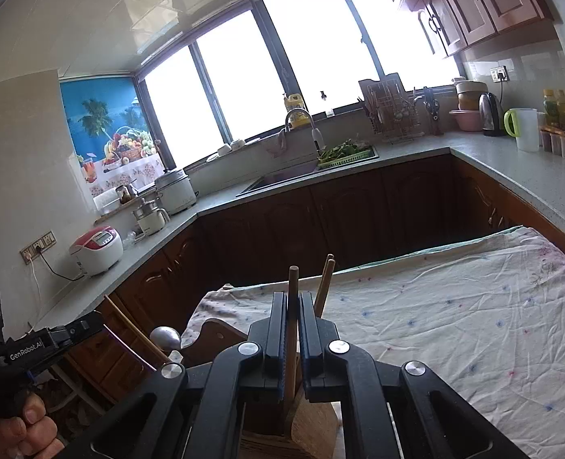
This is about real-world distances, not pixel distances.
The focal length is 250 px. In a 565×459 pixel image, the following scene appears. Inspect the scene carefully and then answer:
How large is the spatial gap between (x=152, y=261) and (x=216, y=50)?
5.764 feet

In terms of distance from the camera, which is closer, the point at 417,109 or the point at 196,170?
the point at 417,109

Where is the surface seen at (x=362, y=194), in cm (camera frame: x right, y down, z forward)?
(37.7, -16.8, 113.7)

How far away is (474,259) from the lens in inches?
14.14

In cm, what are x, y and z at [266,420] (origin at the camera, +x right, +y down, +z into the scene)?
(-1.5, 15.5, 16.0)

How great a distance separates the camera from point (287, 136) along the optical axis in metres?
1.631

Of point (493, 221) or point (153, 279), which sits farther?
point (153, 279)

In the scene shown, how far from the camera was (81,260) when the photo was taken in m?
0.973

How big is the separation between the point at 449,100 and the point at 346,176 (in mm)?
929

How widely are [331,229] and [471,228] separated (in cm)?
69.8

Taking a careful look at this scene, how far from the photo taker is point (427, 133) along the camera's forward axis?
1.227 m

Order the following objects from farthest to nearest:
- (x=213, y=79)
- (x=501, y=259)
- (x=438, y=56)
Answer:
(x=213, y=79) > (x=438, y=56) > (x=501, y=259)

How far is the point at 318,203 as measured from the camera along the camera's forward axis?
122.4cm

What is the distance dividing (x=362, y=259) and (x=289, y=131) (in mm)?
960

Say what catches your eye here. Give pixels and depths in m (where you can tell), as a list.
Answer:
- stick (292, 285)
- holder (312, 435): 0.151 m

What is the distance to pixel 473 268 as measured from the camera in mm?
343

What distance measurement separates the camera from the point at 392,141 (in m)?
1.311

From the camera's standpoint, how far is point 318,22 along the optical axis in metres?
1.370
